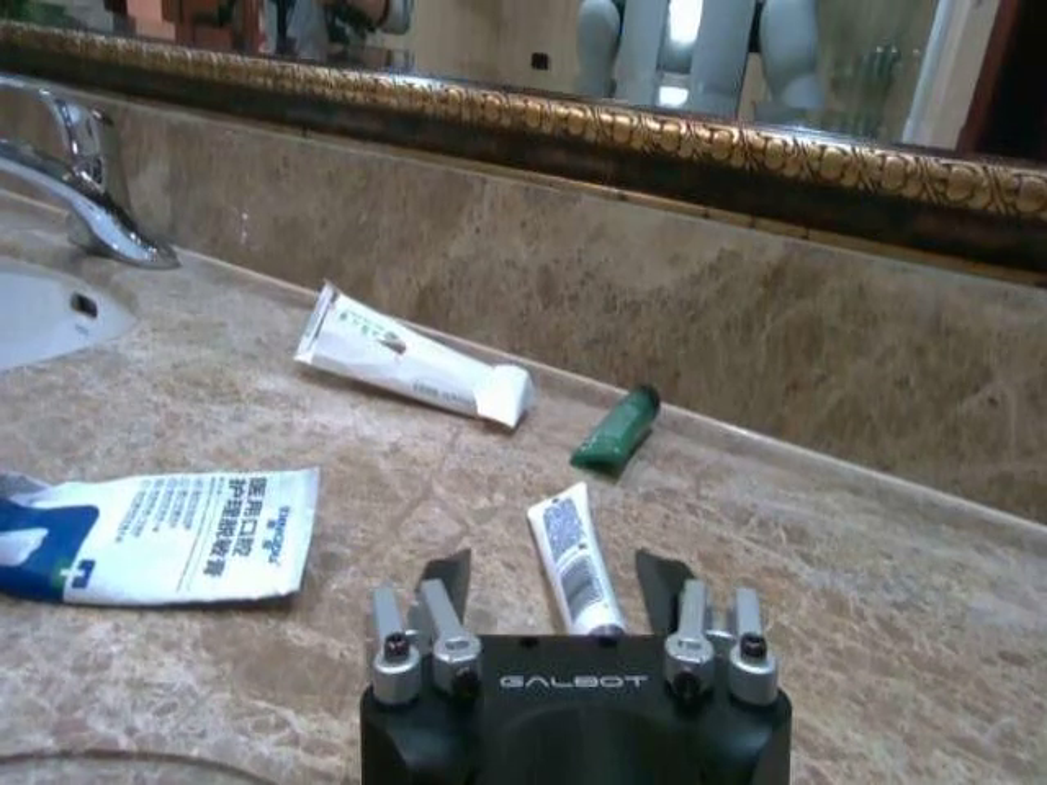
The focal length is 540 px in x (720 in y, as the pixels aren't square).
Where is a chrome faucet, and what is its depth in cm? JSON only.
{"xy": [74, 182], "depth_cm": 54.0}
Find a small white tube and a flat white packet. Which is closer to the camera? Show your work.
Small white tube: pixel (571, 561), depth ≈ 23.4 cm
Flat white packet: pixel (413, 358), depth ≈ 39.0 cm
Comparison: 23.4 < 39.0
Closer: small white tube
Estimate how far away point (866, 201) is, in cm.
37.9
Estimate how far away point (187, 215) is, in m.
0.640
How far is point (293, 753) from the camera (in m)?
0.166
